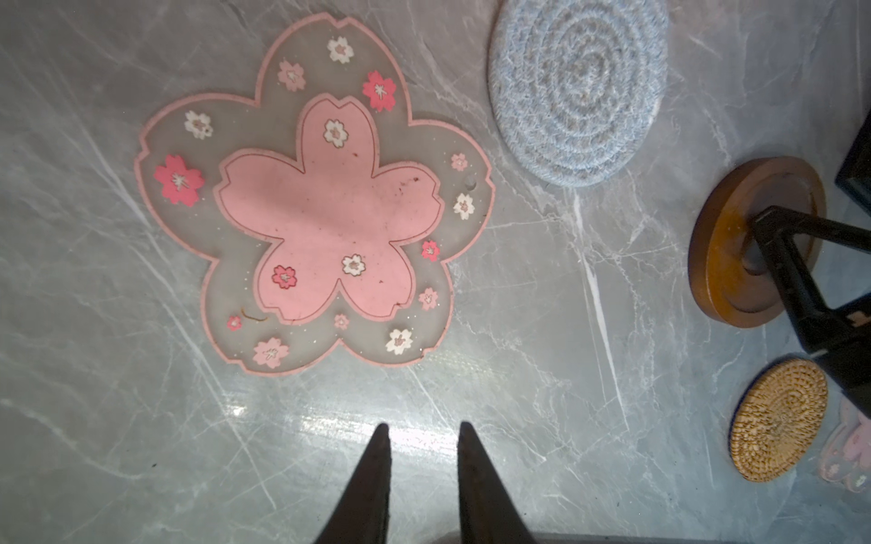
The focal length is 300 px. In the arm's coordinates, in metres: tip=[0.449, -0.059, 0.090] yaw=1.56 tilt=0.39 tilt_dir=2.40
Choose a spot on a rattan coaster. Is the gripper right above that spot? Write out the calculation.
Rattan coaster: pixel (781, 409)
Going straight down, the gripper lands at: (391, 343)
Offset right in the picture ≈ 0.326 m
Offset up in the picture ≈ -0.090 m
Picture right, in the arm's axes = (cos(yaw), sin(yaw)) = (cos(1.56), sin(1.56)) = (0.011, 1.000)
Picture up, in the arm's axes = (-sin(yaw), cos(yaw)) = (-1.000, 0.011)
Move = offset right * picture right + offset up * picture up = 0.326 * (0.011, 1.000) + (-0.090) * (-1.000, 0.011) = (0.094, 0.325) m
New position = tip + move = (0.449, -0.059) + (0.094, 0.325) = (0.543, 0.266) m
Length of the move = sqrt(0.094^2 + 0.325^2) = 0.338 m
Lined up (within 0.02 m)? 0.338 >= 0.02, so no
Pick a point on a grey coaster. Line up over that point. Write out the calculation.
Grey coaster: pixel (576, 53)
Going straight down, the gripper lands at: (391, 343)
Offset right in the picture ≈ 0.095 m
Offset up in the picture ≈ 0.137 m
Picture right, in the arm's axes = (cos(yaw), sin(yaw)) = (cos(1.56), sin(1.56)) = (0.011, 1.000)
Picture up, in the arm's axes = (-sin(yaw), cos(yaw)) = (-1.000, 0.011)
Move = offset right * picture right + offset up * picture up = 0.095 * (0.011, 1.000) + 0.137 * (-1.000, 0.011) = (-0.136, 0.097) m
New position = tip + move = (0.449, -0.059) + (-0.136, 0.097) = (0.313, 0.038) m
Length of the move = sqrt((-0.136)^2 + 0.097^2) = 0.167 m
Lined up already (within 0.02 m)? 0.167 >= 0.02, so no
